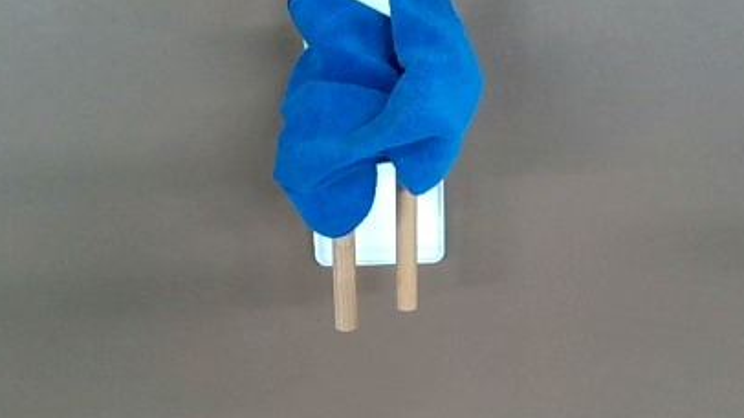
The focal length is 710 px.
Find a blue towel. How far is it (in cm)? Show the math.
Position in the image: (343, 98)
Endpoints: (281, 132), (468, 38)
Size in the image = √((468 − 281)² + (132 − 38)²) = 209 px
Actual size ≈ 12.0 cm
Depth = focal length × actual size / size in the image = 710 × 12.0 / 209 = 40.8 cm
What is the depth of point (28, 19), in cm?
53.4
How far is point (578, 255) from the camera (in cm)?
59.9
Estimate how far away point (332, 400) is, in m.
0.62
